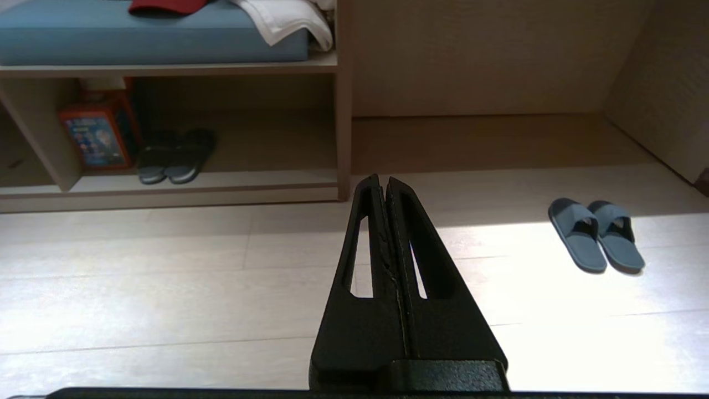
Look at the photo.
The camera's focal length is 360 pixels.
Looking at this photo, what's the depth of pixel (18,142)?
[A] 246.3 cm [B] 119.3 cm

[B]

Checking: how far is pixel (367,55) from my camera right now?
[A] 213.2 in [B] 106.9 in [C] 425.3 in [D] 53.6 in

[D]

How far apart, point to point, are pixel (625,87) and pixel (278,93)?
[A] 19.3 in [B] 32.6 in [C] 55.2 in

[C]

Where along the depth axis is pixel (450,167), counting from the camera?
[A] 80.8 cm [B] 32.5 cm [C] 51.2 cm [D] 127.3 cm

[D]

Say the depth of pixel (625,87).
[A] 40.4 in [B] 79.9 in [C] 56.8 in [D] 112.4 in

[C]

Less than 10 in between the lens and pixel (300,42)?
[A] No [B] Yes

[A]

